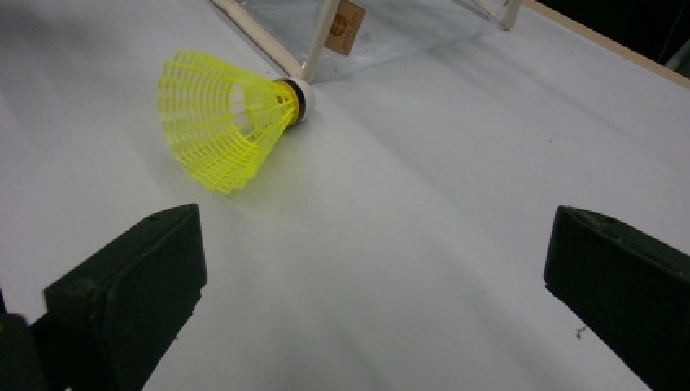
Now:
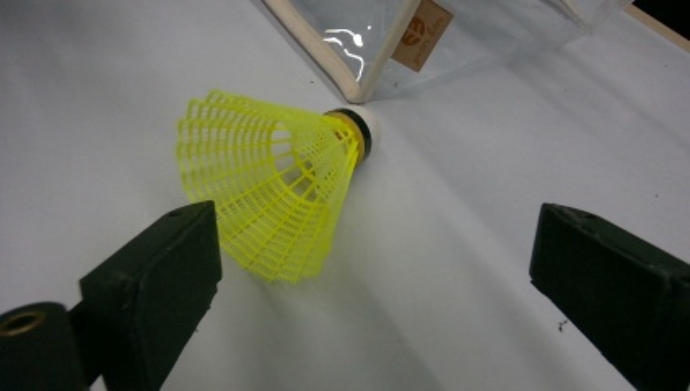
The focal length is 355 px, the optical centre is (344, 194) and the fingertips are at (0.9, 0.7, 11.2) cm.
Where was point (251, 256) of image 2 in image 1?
[215, 182]
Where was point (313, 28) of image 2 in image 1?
[267, 32]
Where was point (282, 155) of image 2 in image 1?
[239, 114]
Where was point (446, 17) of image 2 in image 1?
[360, 11]
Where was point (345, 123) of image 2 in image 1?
[288, 90]
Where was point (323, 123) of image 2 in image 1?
[268, 88]
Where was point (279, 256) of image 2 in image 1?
[235, 179]
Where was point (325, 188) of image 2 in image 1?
[269, 136]
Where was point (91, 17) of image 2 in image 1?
[95, 35]
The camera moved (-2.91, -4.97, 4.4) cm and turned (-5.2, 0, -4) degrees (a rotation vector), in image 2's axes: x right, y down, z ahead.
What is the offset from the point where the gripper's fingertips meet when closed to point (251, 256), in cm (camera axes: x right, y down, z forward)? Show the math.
In image 1: (215, 182)
Lens distortion: small
Corrected for the turn = (215, 182) rotated by (5.2, 0, 4) degrees = (216, 140)
Disparity in y = 140 - 256 = -116 px
Pixels from centre = 140 - 194 = -54 px
Depth = (focal length × move down - pixels from centre × move ahead) / disparity = (355 × (-4.97) - (-54) × 4.4) / (-116) = (-1764.35 - (-237.6)) / (-116) = -1526.75 / (-116) = 13.2 cm
Right of the camera = (x - centre x) × depth / focal length = (251 - 344) × 13.2 / 355 = -3.5 cm
Down from the camera = (y - centre y) × depth / focal length = (256 - 194) × 13.2 / 355 = 2.3 cm
Offset = (right, down, depth) - fingertips = (-3.5, 2.3, 13.2) - (0.9, 0.7, 11.2) = (-4.4, 1.6, 2.0) cm
Between the fingers? no
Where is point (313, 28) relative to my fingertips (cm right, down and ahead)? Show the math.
In image 1: (267, 32)
Lens distortion: small
Corrected for the turn = (267, 32) rotated by (5.2, 0, 4) degrees = (276, -14)
Disparity in y = -14 - 28 = -42 px
Pixels from centre = -14 - 194 = -208 px
Depth = (focal length × move down - pixels from centre × move ahead) / disparity = (355 × (-4.97) - (-208) × 4.4) / (-42) = (-1764.35 - (-915.2)) / (-42) = -849.15 / (-42) = 20.2 cm
Right of the camera = (x - centre x) × depth / focal length = (313 - 344) × 20.2 / 355 = -1.8 cm
Down from the camera = (y - centre y) × depth / focal length = (28 - 194) × 20.2 / 355 = -9.4 cm
Offset = (right, down, depth) - fingertips = (-1.8, -9.4, 20.2) - (0.9, 0.7, 11.2) = (-2.7, -10.1, 9.0) cm
Between the fingers? no
